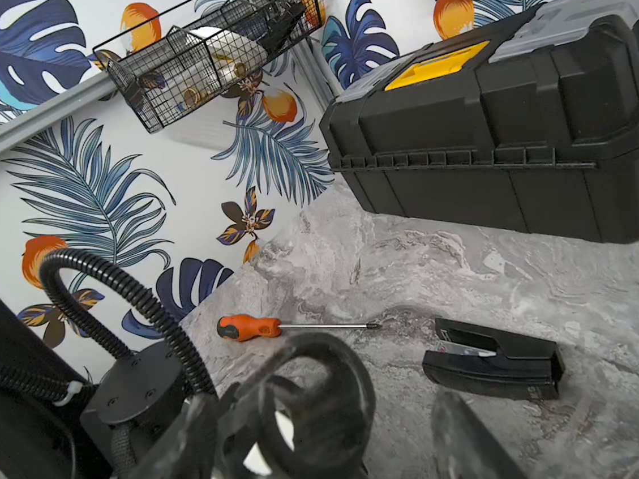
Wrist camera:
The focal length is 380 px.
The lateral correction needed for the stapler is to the right.
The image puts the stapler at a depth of 0.307 metres.
